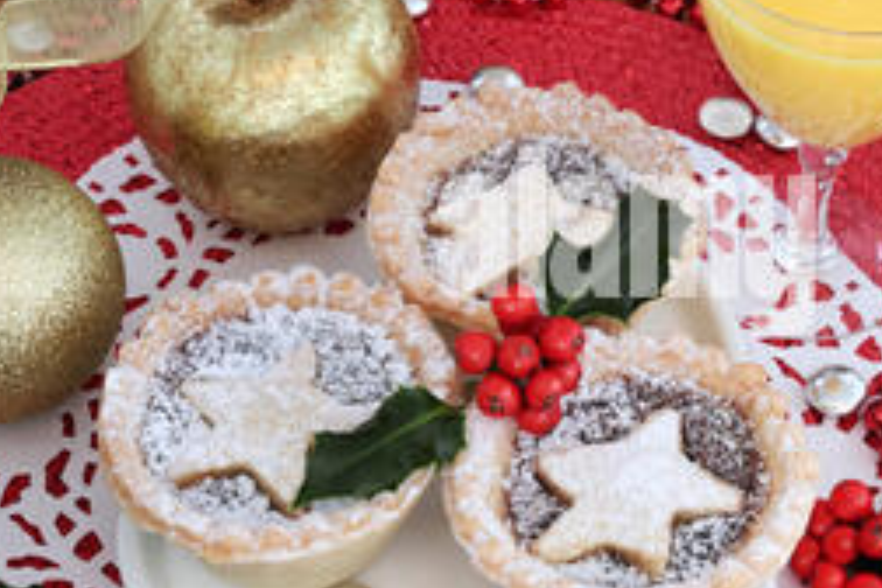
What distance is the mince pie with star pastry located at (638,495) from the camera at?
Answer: That's 20.2in.
